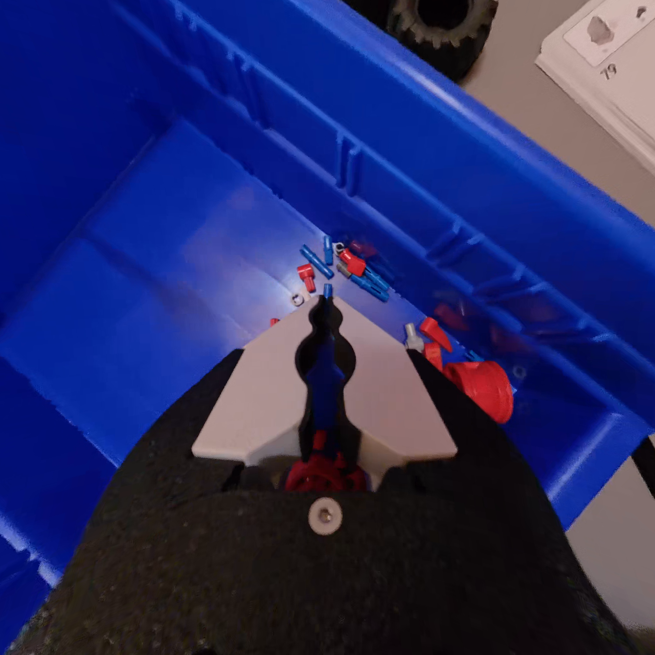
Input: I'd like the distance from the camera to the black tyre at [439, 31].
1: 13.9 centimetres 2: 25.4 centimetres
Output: 1: 13.9 centimetres
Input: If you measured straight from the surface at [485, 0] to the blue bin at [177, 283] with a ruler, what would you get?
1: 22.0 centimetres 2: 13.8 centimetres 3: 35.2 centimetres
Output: 1: 22.0 centimetres
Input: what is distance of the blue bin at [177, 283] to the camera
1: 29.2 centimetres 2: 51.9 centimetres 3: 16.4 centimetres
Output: 3: 16.4 centimetres
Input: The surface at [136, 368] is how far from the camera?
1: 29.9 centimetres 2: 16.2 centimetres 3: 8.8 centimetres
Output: 2: 16.2 centimetres
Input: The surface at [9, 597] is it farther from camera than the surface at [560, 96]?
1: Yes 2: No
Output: 2: No
